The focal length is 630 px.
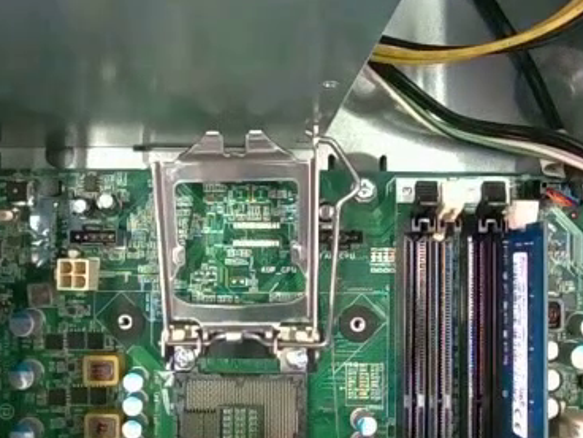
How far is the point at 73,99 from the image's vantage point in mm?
150

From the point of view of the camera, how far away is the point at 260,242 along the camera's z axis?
0.669ft

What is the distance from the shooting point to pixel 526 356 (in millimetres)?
182

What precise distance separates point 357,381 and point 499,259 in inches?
2.32

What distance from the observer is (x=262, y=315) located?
7.66 inches

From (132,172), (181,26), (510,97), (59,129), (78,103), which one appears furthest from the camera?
(510,97)

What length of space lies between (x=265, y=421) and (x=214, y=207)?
7.1 cm

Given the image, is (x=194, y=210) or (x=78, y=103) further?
(x=194, y=210)

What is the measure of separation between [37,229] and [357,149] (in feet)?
0.361

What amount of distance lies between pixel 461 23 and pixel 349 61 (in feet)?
0.383

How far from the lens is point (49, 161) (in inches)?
8.11

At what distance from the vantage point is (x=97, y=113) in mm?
164

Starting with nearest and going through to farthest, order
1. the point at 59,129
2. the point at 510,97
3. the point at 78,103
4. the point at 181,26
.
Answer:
the point at 181,26, the point at 78,103, the point at 59,129, the point at 510,97

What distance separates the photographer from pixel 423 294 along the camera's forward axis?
20.1 cm

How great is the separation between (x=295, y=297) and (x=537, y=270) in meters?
0.072

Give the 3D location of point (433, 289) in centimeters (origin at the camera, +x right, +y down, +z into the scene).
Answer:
(4.5, 2.3, 20.1)

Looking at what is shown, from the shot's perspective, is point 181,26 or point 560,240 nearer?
point 181,26

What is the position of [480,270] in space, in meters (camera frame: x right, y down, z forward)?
(0.059, 0.016, 0.201)

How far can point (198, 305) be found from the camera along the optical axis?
0.639 ft

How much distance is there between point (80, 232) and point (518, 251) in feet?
0.443

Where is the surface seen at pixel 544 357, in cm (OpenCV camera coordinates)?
(6.9, 3.8, 17.4)

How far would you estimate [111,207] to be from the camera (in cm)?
19.1
